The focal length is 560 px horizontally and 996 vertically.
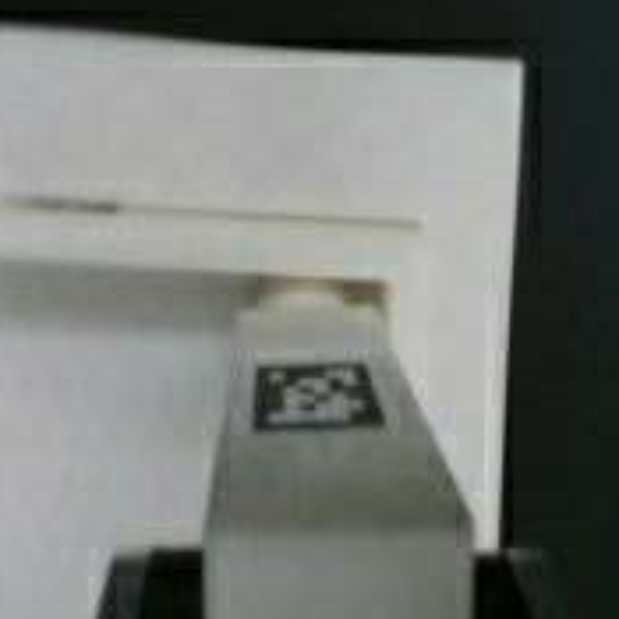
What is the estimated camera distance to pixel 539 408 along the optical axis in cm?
16.2

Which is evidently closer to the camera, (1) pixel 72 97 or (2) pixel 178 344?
(1) pixel 72 97

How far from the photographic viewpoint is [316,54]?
4.82 inches

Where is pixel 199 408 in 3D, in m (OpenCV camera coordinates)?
(-0.032, 0.016, 0.161)

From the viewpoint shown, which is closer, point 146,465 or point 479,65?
point 479,65

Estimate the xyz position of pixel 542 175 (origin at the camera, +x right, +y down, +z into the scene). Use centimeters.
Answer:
(6.3, -2.1, 15.4)

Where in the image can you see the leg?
[323, 429]

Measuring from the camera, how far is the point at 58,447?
0.163 metres

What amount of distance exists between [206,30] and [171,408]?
0.061 m

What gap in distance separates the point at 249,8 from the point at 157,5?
25 millimetres

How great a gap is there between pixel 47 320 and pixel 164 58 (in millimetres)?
65

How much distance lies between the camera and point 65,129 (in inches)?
4.90

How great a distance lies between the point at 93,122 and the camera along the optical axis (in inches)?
4.89

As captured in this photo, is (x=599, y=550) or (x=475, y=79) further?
(x=599, y=550)

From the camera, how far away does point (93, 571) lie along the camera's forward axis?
0.168m

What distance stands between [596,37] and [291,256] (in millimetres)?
89

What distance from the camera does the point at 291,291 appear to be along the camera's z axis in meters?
0.131

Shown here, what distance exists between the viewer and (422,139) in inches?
4.89
